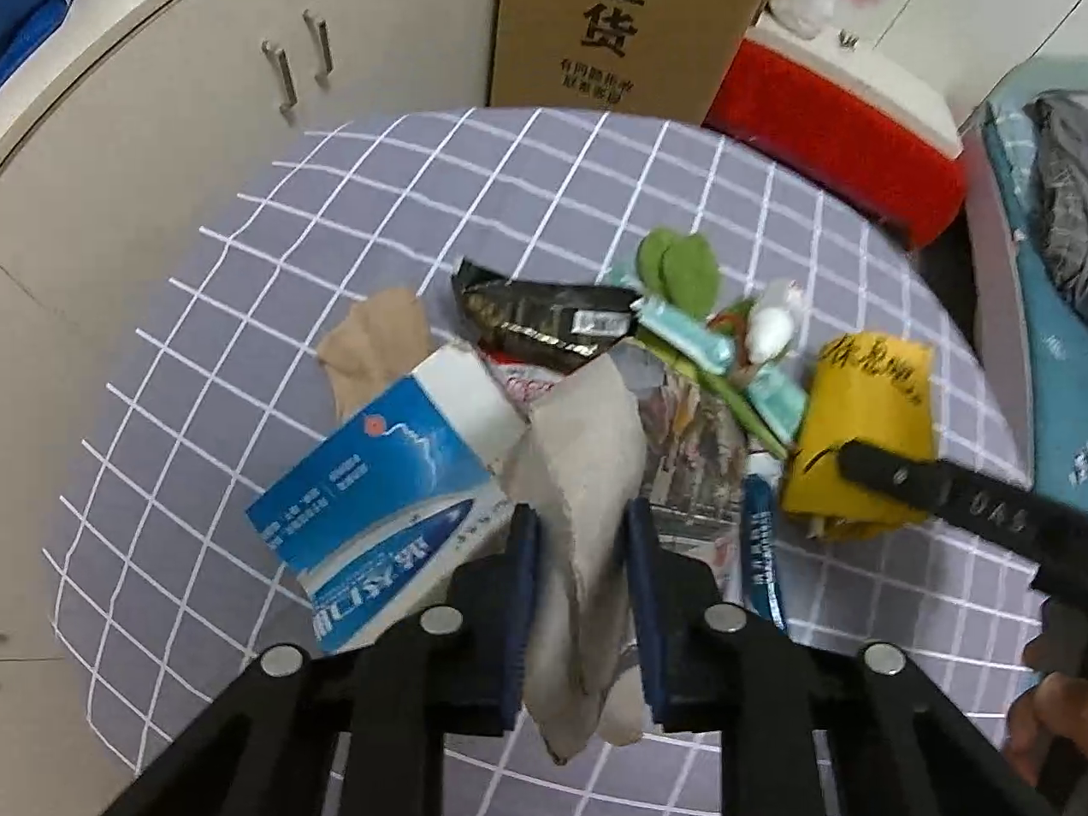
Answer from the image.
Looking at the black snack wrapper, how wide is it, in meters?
0.034 meters
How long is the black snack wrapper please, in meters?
0.068 meters
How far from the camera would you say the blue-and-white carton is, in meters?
0.191 meters
